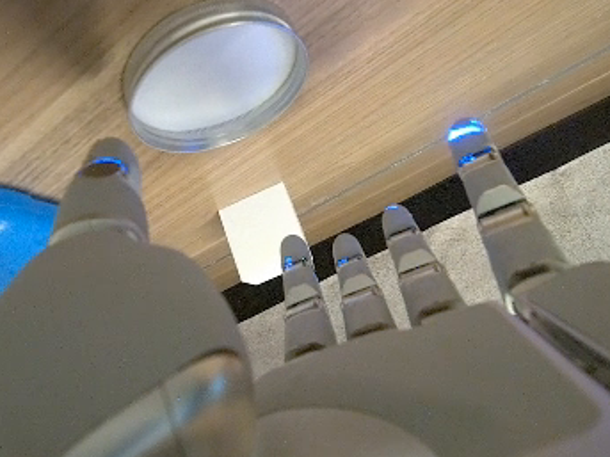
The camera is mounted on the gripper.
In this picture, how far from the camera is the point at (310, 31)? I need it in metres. 0.188 metres
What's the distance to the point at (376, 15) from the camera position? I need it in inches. 7.8 inches
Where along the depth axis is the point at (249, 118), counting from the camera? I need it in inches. 8.4 inches
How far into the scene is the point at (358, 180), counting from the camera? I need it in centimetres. 46.5 centimetres
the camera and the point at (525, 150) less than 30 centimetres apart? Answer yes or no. no
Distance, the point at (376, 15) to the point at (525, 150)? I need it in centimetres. 51.2 centimetres
